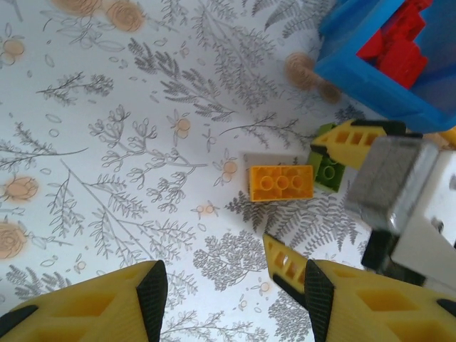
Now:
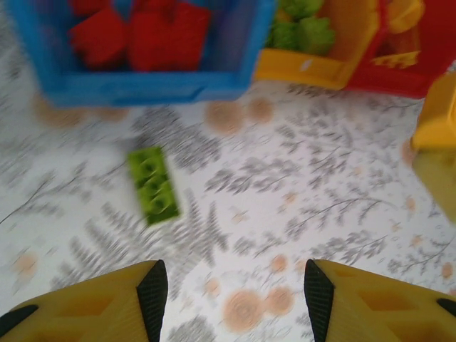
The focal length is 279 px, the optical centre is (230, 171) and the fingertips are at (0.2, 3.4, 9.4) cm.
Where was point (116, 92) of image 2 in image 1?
[371, 83]
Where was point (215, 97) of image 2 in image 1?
[422, 122]
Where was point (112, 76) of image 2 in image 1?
[378, 71]
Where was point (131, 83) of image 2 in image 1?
[385, 82]
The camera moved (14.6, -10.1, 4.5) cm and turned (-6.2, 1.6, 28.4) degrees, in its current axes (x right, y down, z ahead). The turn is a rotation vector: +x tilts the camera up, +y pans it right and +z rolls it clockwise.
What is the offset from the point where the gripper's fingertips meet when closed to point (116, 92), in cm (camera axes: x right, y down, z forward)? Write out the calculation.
In image 1: (371, 83)
Lens distortion: small
With the camera's turn undone = (371, 83) rotated by (6.2, -1.6, -28.4) degrees = (300, -7)
Parallax in x = 300 - 116 = 184 px
Pixels from centre = 300 - 230 = 70 px
Depth = (focal length * move right - pixels from centre * move ahead) / parallax = (279 * 14.6 - 70 * 4.5) / 184 = (4073.4 - 315) / 184 = 3758.4 / 184 = 20.4 cm
Right of the camera = (x - centre x) * depth / focal length = (116 - 230) * 20.4 / 279 = -8.3 cm
Down from the camera = (y - centre y) * depth / focal length = (92 - 171) * 20.4 / 279 = -5.8 cm
Offset = (right, down, depth) - fingertips = (-8.3, -5.8, 20.4) - (0.2, 3.4, 9.4) = (-8.5, -9.2, 11.0) cm
Between the fingers? no
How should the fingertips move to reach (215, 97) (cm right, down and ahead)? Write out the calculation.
In image 1: (422, 122)
Lens distortion: small
With the camera's turn undone = (422, 122) rotated by (6.2, -1.6, -28.4) degrees = (364, 6)
Parallax in x = 364 - 215 = 149 px
Pixels from centre = 364 - 230 = 134 px
Depth = (focal length * move right - pixels from centre * move ahead) / parallax = (279 * 14.6 - 134 * 4.5) / 149 = (4073.4 - 603) / 149 = 3470.4 / 149 = 23.3 cm
Right of the camera = (x - centre x) * depth / focal length = (215 - 230) * 23.3 / 279 = -1.3 cm
Down from the camera = (y - centre y) * depth / focal length = (97 - 171) * 23.3 / 279 = -6.2 cm
Offset = (right, down, depth) - fingertips = (-1.3, -6.2, 23.3) - (0.2, 3.4, 9.4) = (-1.5, -9.6, 13.9) cm
Between the fingers? no
